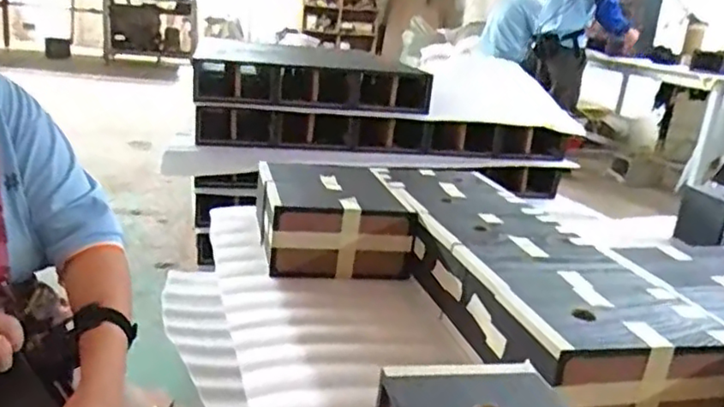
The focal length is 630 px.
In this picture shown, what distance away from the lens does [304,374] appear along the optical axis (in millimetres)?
688

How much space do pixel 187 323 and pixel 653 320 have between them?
672mm

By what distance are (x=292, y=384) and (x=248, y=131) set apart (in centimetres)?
117.7

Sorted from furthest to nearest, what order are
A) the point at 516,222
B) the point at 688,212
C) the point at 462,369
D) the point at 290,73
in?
the point at 290,73
the point at 688,212
the point at 516,222
the point at 462,369

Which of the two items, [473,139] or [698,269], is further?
[473,139]

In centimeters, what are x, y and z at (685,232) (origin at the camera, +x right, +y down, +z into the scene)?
(67.2, 6.1, 133.2)

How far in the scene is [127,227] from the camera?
8.115 feet

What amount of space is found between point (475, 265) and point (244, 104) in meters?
1.066

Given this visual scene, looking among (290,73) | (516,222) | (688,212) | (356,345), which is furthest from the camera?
(290,73)

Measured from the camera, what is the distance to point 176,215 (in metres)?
2.482

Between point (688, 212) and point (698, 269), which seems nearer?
point (698, 269)

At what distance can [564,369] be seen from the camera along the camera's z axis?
58.5 cm

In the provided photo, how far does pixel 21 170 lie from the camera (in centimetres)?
75.0

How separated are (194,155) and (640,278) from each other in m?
1.216

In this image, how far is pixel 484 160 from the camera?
185.1 cm

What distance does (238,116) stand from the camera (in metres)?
1.710

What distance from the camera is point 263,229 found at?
1.083 metres

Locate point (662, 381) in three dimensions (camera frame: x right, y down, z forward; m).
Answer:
(0.295, 0.175, 0.624)

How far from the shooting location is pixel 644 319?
67.1 centimetres

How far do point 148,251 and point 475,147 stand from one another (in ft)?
3.773

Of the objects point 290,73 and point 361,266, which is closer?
point 361,266

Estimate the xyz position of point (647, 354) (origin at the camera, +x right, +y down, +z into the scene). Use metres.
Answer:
(0.272, 0.144, 0.607)

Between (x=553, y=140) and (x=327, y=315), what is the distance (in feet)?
4.395
